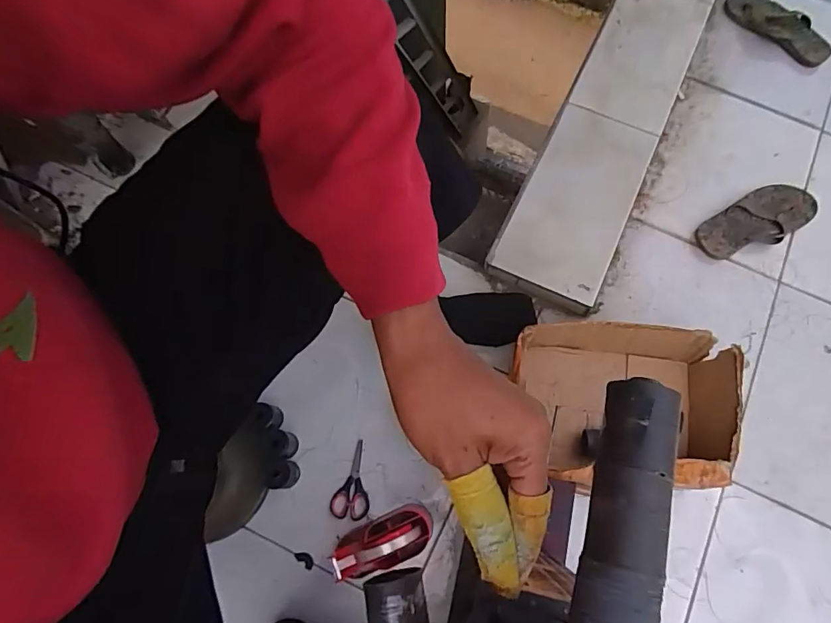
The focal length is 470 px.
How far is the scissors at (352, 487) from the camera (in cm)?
77.5
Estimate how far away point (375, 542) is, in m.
0.673
